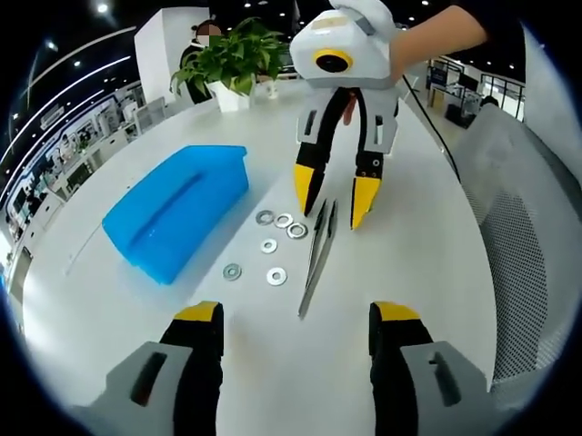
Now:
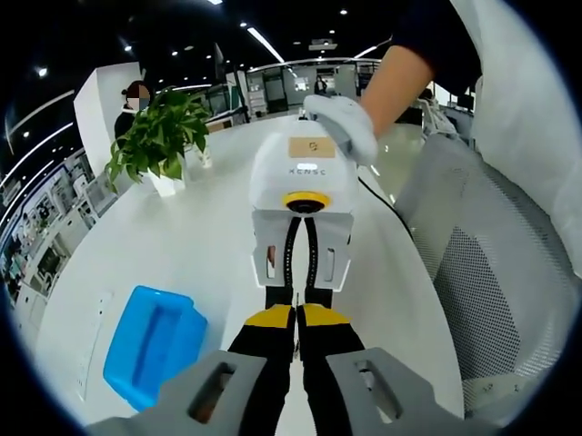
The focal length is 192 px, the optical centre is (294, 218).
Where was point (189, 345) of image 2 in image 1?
[221, 197]
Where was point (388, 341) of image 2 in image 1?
[435, 249]
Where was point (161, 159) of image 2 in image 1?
[234, 75]
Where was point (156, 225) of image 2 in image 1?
[214, 128]
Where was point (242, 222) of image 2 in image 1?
hidden
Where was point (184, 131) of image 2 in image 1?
[261, 56]
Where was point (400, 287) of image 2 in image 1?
[447, 210]
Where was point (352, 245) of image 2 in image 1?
[406, 167]
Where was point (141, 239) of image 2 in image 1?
[194, 136]
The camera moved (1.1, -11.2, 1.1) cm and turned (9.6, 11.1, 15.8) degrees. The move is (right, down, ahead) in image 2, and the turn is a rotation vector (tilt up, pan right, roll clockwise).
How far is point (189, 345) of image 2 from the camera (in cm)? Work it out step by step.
Match in image 1: (221, 197)
Lens distortion: too large to triangulate
Depth ≈ 15.9 cm
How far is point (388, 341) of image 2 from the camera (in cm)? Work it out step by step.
Match in image 1: (435, 249)
Lens distortion: too large to triangulate
Depth ≈ 15.8 cm
